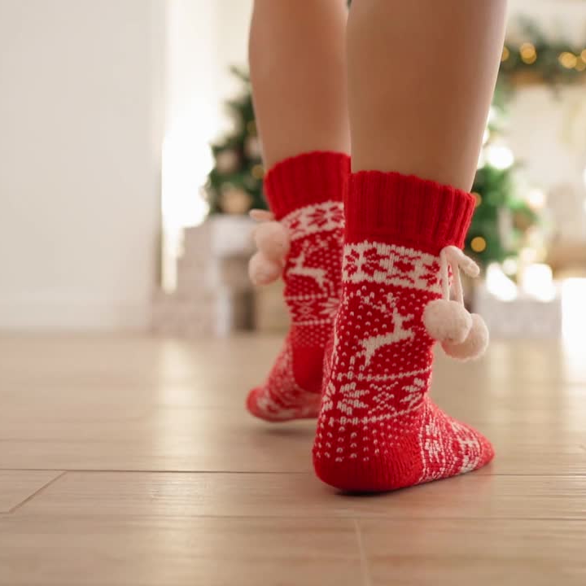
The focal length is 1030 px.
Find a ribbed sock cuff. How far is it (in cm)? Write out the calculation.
Position in the image: (406, 211)
Edge pixels: (346, 203), (470, 220)
Span in pixels = sqrt((470 - 346)**2 + (220 - 203)**2) = 125 px
Actual span ~ 8.4 cm
Depth = focal length * actual span / span in pixels = 1030 * 8.4 / 125 = 69.2 cm
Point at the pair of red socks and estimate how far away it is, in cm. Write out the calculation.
Position in the image: (369, 318)
Edge pixels: (343, 155), (393, 487)
Span in pixels = sqrt((393 - 343)**2 + (487 - 155)**2) = 336 px
Actual span ~ 22.9 cm
Depth = focal length * actual span / span in pixels = 1030 * 22.9 / 336 = 70.2 cm
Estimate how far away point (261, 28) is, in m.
0.914
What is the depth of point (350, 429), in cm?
68.2
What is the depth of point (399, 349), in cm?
70.1
